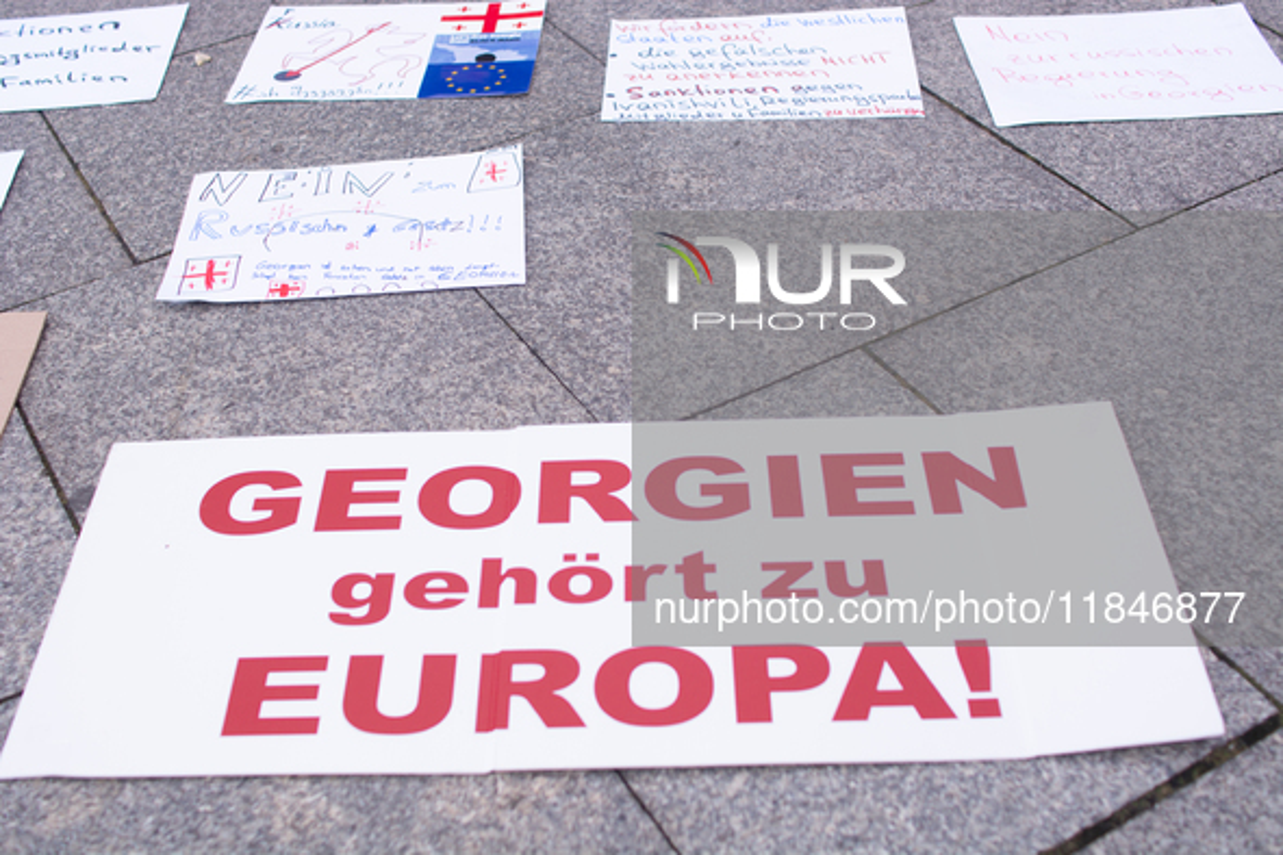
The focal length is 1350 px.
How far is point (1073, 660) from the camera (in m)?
1.212
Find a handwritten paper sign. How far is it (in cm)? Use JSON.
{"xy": [352, 228], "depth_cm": 162.1}
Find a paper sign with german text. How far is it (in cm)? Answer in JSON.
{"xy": [763, 68], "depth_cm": 182.4}
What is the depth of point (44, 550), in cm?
134.2
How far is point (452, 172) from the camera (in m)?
1.692
